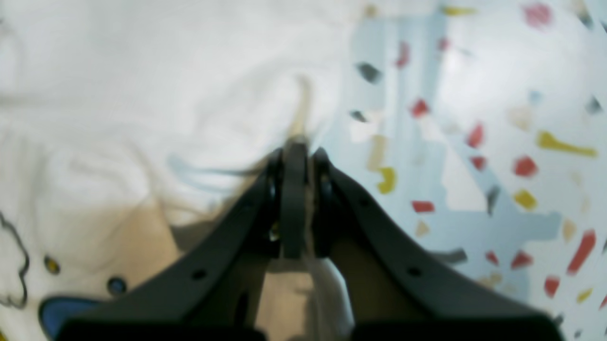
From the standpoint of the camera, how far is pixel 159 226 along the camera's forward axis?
0.415ft

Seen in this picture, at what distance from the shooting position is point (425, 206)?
11.3cm

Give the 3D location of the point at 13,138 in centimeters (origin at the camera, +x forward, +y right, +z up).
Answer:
(12.3, -14.1, 1.6)

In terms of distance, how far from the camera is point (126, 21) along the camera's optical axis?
0.383ft

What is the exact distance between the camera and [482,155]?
0.108m

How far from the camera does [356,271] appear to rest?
75mm

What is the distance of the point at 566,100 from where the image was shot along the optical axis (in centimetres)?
10.3

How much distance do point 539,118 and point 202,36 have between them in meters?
0.147

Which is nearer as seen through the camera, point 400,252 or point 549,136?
point 400,252

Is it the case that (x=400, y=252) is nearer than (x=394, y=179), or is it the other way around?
(x=400, y=252)

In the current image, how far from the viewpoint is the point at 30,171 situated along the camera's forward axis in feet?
0.403

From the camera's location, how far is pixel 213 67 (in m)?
0.116

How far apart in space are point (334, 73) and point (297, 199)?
0.193 feet

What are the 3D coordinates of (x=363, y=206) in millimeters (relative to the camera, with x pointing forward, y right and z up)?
(80, 18, -11)

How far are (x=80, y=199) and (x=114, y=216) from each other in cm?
1.8

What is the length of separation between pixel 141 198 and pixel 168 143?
0.031 metres

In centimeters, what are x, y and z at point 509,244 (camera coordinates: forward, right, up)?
(11.2, 8.9, -3.2)

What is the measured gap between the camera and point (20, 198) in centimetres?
12.5

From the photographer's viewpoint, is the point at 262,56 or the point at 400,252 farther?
the point at 262,56

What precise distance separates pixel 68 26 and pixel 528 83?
20.1 centimetres

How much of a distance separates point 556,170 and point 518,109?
0.030 metres
